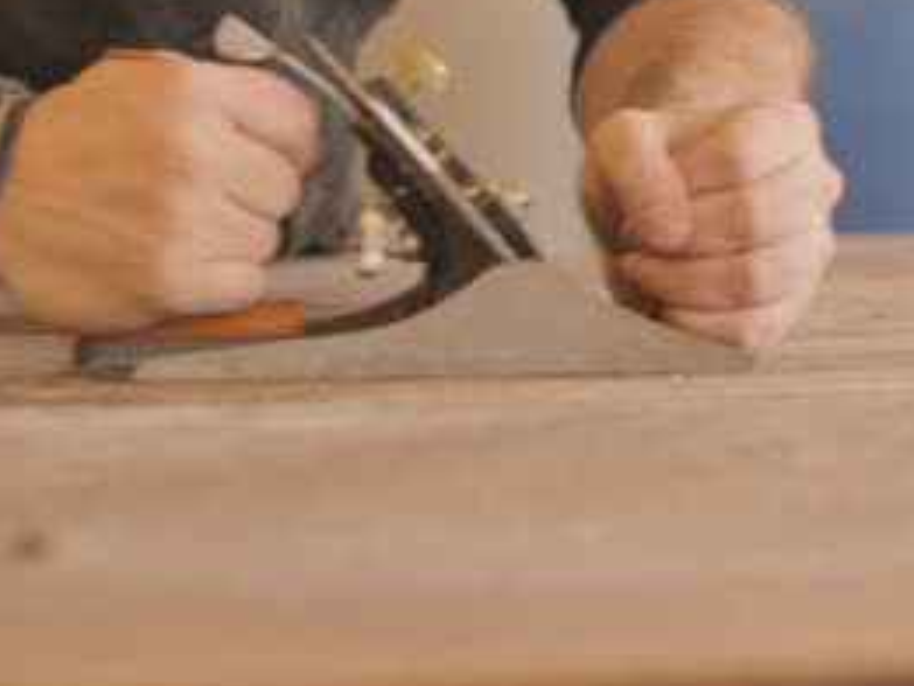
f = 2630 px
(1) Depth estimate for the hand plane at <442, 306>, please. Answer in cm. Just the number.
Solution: 90.3
